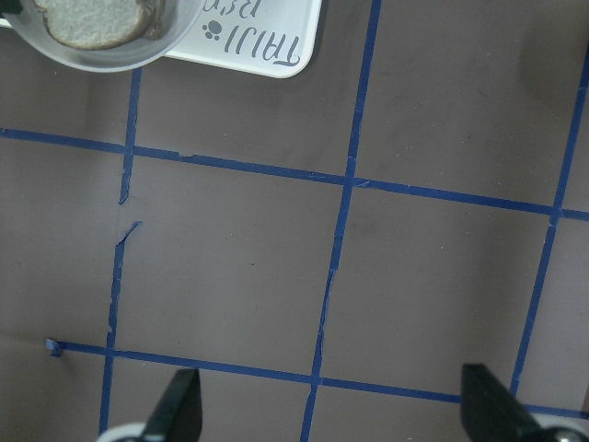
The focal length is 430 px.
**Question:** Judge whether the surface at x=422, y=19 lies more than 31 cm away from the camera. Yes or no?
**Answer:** yes

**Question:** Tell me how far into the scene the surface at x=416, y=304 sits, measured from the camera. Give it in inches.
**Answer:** 19.7

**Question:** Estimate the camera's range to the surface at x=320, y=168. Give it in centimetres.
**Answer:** 47.7

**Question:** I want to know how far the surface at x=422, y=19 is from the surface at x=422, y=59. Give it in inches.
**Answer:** 1.6

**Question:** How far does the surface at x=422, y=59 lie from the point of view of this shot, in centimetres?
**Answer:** 46.1

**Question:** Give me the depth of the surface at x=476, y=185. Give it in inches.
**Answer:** 18.9

